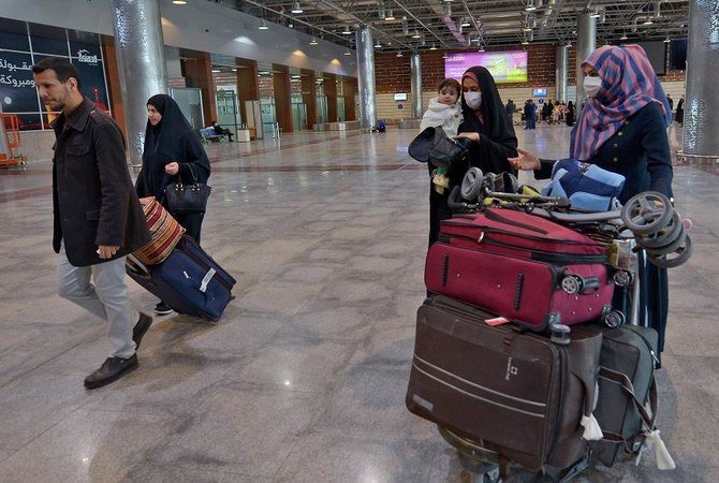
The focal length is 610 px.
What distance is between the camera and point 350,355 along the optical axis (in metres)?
3.19

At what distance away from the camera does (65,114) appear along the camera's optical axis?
279 cm

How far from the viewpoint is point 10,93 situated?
1667cm

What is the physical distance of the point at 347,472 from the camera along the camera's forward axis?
2150 millimetres

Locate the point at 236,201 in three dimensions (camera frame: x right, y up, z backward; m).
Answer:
(-1.78, 0.58, -8.84)

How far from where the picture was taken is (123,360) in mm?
3057

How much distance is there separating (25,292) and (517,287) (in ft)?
13.5

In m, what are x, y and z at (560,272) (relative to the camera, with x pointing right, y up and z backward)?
(0.53, -0.08, -1.61)

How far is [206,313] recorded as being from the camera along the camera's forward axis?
145 inches

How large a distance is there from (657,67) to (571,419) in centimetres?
4227

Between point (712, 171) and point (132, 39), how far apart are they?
36.4 feet

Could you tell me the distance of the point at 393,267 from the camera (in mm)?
4852

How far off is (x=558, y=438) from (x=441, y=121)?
5.57ft

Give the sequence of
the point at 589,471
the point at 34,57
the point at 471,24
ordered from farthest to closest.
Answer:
the point at 471,24 > the point at 34,57 > the point at 589,471

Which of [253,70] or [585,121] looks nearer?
[585,121]

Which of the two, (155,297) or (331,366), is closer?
(331,366)

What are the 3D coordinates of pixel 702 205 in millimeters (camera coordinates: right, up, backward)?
(3971, 416, -7055)

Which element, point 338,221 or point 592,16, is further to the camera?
point 592,16

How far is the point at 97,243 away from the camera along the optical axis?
271cm

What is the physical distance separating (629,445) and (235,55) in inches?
977

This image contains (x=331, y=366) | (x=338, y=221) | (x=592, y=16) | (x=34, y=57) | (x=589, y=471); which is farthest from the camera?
(x=592, y=16)

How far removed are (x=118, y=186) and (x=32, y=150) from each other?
16.8 metres

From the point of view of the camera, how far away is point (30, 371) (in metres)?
3.15
